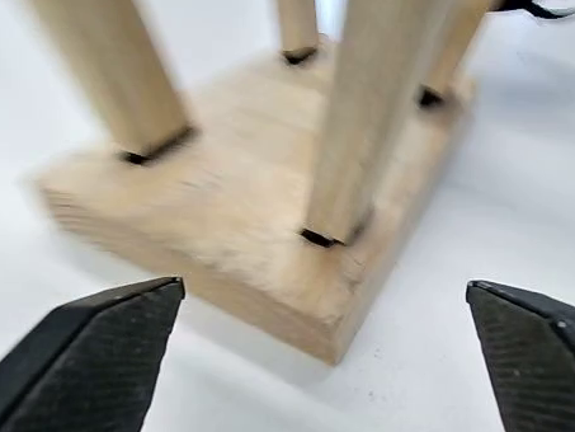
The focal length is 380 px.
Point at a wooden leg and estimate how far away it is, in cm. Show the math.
Location: (292, 22)
Opposite edges: (279, 6), (314, 1)
Size in the image = sqrt((314 - 279)^2 + (6 - 1)^2) = 35 px
Real size ≈ 2.4 cm
Distance = focal length * real size / size in the image = 380 * 2.4 / 35 = 26.1 cm
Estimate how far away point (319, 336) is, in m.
0.142
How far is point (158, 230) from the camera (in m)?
0.151
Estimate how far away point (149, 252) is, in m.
0.158
